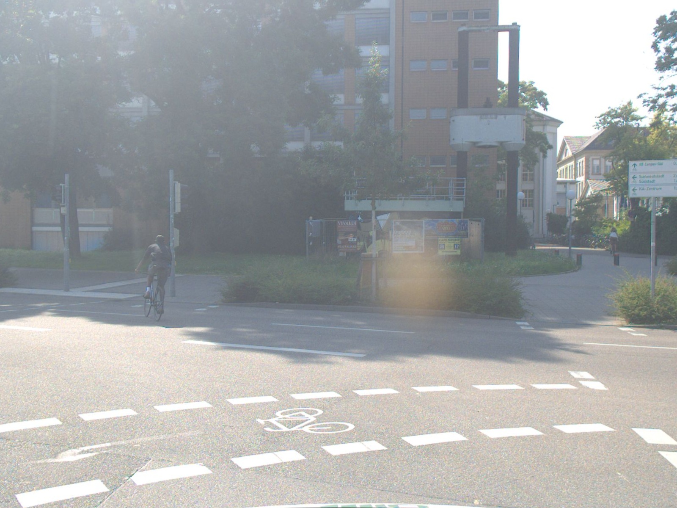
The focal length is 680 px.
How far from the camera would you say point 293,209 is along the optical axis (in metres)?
35.2

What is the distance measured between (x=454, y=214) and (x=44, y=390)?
21452mm

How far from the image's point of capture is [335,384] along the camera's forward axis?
25.2ft

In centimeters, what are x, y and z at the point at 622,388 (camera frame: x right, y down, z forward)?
(323, 145, 778)

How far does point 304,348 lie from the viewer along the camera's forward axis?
10.4 meters

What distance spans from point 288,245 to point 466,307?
2079 centimetres

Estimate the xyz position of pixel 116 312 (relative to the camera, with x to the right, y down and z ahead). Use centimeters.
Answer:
(-512, 128, 1574)

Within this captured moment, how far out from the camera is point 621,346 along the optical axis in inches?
439

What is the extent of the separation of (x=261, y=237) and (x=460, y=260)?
14271 mm

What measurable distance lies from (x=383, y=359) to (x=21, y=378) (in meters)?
4.58

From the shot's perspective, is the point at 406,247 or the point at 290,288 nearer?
the point at 290,288

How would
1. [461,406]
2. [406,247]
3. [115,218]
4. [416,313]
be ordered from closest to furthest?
[461,406], [416,313], [406,247], [115,218]

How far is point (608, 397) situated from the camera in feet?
23.8

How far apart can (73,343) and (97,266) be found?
19289 mm

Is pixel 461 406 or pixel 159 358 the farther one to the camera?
pixel 159 358

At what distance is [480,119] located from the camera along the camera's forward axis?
3245 centimetres

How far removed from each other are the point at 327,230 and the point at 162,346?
1024 inches

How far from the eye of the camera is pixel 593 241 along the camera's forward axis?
58.5 meters

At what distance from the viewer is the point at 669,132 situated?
52018 millimetres

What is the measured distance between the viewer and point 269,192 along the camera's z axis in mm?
29633

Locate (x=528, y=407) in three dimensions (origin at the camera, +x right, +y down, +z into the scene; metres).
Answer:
(1.87, 1.44, 6.75)

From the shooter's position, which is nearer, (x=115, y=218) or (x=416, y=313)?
(x=416, y=313)

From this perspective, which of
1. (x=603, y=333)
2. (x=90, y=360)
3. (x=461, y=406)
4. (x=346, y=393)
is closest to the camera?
(x=461, y=406)
